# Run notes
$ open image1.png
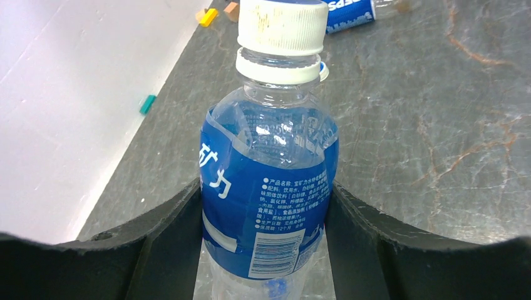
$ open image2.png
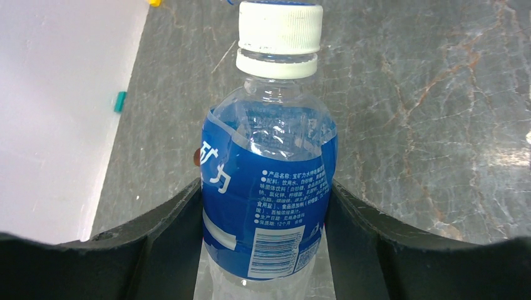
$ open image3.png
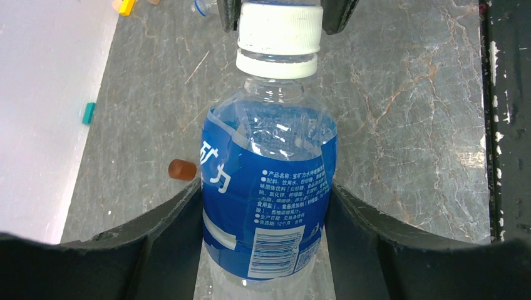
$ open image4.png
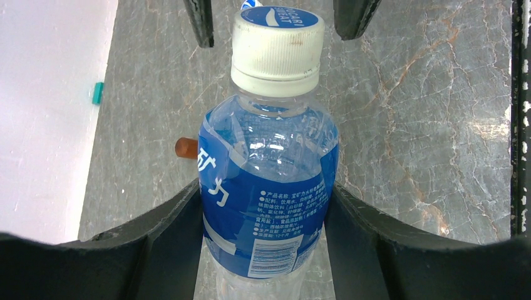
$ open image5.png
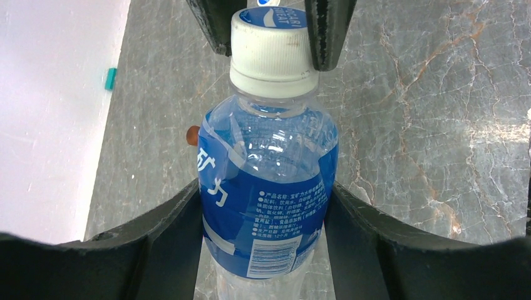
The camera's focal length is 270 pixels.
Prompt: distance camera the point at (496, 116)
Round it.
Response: Depth: 0.22m.

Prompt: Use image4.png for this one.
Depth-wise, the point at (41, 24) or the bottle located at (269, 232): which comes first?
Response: The bottle located at (269, 232), it seems.

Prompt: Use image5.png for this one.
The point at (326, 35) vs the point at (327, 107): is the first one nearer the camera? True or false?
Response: True.

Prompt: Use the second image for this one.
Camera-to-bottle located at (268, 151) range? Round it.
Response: Maybe 0.10m.

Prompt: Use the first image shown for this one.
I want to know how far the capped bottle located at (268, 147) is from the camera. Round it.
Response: Its depth is about 0.10m.

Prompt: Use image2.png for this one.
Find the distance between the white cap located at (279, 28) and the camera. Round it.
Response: About 0.09m from the camera.

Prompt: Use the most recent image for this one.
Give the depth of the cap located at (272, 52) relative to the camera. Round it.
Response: The depth is 0.08m.

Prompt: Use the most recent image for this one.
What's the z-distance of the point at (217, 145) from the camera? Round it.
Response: It's roughly 0.10m from the lens.

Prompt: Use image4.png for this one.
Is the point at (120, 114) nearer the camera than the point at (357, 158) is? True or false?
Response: False.

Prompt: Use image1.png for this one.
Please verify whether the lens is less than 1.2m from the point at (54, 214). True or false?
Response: True.

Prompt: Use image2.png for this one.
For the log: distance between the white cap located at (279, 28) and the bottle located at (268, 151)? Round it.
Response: That's roughly 0.04m.

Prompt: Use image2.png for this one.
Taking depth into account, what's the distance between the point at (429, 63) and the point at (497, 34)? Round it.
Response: I'd say 0.06m.

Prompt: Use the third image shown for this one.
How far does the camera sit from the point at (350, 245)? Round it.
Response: Looks like 0.10m.

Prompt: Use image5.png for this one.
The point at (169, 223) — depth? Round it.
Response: 0.09m or so.

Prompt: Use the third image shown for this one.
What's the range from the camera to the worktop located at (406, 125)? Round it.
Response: Roughly 0.28m from the viewpoint.

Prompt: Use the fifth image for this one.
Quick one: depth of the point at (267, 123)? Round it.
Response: 0.10m or so.

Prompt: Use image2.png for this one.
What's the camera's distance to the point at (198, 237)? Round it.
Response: The camera is 0.12m from the point at (198, 237).

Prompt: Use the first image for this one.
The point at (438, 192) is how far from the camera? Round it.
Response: About 0.28m from the camera.

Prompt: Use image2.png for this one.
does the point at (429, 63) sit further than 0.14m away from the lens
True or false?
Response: True.

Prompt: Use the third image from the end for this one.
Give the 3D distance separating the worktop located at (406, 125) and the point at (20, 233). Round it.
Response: I get 0.70m.

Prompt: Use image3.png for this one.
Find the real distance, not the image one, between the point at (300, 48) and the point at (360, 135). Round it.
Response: Estimated: 0.23m.

